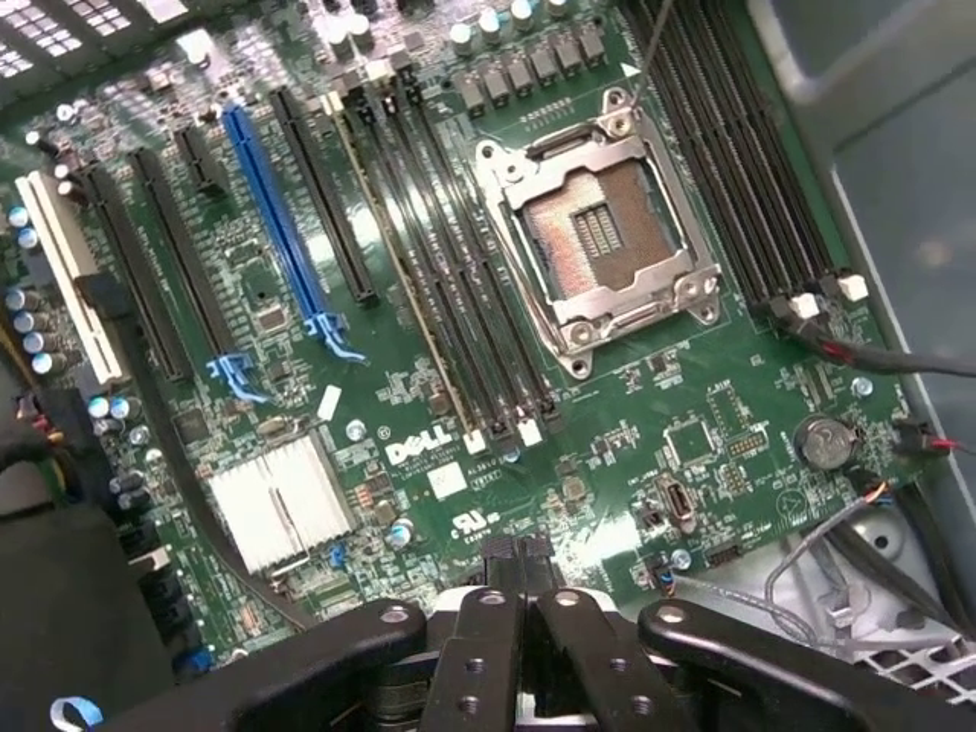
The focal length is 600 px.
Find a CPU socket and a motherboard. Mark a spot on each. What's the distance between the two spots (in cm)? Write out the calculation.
CPU socket: at (607, 255), depth ≈ 24.0 cm
Motherboard: at (449, 282), depth ≈ 24.2 cm
Gap in the image plane ≈ 6.4 cm
Depth gap = 24.2 - 24.0 = 0.2 cm
Total distance = √(gap in the image plane² + depth gap²) = √(6.4² + 0.2²) = 6.4 cm
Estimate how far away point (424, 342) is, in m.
0.243
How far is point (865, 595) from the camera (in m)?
0.262
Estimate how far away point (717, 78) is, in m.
0.239
